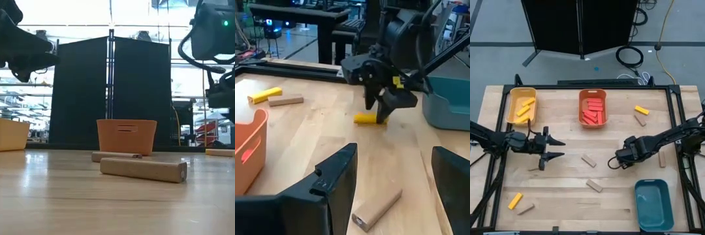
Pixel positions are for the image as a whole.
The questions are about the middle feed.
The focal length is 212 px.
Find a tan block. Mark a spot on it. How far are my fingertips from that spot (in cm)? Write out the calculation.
Where the fingertips would meet: at (399, 156), depth ≈ 11.0 cm
Tan block: at (378, 209), depth ≈ 26.2 cm
Forward = object depth - fingertip depth = 26.2 - 11.0 = 15.2 cm
Right of the fingertips ≈ -1.3 cm
Down from the fingertips ≈ 9.2 cm
Total distance = √(forward² + right² + down²) = √(15.2² + (-1.3)² + 9.2²) = 17.8 cm
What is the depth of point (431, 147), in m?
0.408
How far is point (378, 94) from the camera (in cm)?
41.9
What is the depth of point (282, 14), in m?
1.080
